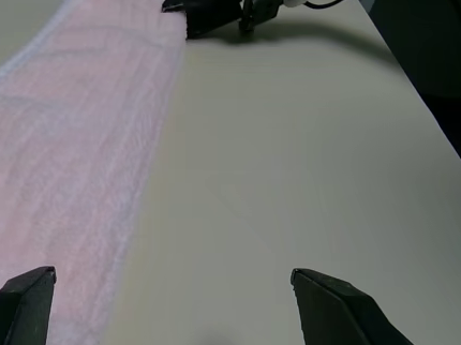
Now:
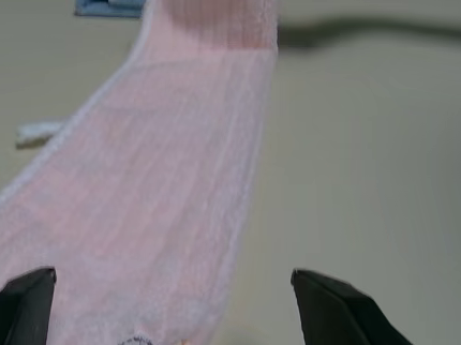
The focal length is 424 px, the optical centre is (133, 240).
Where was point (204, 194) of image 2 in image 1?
[94, 202]
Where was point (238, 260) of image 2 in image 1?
[124, 276]
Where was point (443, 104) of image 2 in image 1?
[334, 117]
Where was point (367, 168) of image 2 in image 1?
[260, 179]
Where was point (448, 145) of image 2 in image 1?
[334, 159]
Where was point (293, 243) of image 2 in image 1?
[181, 257]
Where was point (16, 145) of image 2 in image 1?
out of view
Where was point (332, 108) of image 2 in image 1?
[235, 113]
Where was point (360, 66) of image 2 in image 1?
[265, 72]
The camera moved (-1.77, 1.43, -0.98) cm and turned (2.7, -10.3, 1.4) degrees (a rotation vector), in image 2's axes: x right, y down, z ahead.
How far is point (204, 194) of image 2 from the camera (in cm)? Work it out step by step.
In image 1: (94, 202)
Lens distortion: small
Corrected for the turn = (94, 202) rotated by (-2.7, 10.3, -1.4) degrees = (170, 222)
Shift in x = 170 − 204 = -34 px
Pixels from centre = 170 − 133 = 37 px
Depth = (focal length × move right − pixels from centre × move ahead) / shift = (424 × (-1.77) − 37 × (-0.98)) / (-34) = (-750.48 − (-36.26)) / (-34) = -714.22 / (-34) = 21.0 cm
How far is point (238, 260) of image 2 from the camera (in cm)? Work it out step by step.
In image 1: (124, 276)
Lens distortion: small
Corrected for the turn = (124, 276) rotated by (-2.7, 10.3, -1.4) degrees = (202, 296)
Shift in x = 202 − 238 = -36 px
Pixels from centre = 202 − 133 = 69 px
Depth = (focal length × move right − pixels from centre × move ahead) / shift = (424 × (-1.77) − 69 × (-0.98)) / (-36) = (-750.48 − (-67.62)) / (-36) = -682.86 / (-36) = 19.0 cm
